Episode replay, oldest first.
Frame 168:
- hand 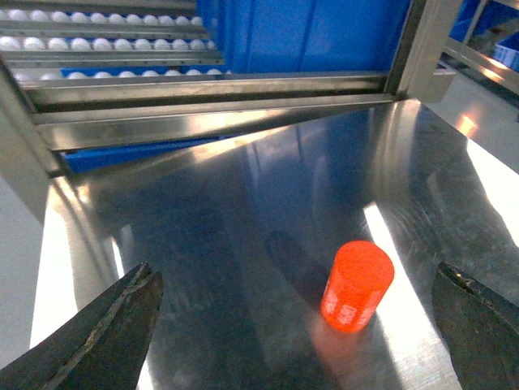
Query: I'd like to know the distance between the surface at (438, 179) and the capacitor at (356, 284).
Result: 303 mm
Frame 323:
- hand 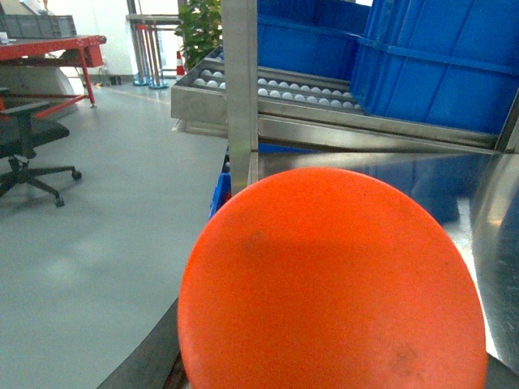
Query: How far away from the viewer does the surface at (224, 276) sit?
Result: 68 mm
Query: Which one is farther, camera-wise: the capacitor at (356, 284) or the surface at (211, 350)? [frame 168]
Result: the surface at (211, 350)
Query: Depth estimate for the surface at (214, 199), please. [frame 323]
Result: 1125 mm
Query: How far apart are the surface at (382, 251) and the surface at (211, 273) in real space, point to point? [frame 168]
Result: 176 mm
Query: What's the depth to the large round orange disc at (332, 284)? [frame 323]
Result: 65 mm
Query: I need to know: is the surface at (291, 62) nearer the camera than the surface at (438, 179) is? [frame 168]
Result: no
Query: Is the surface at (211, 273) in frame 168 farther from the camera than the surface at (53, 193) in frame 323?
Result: no
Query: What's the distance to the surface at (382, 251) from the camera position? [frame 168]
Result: 266 mm
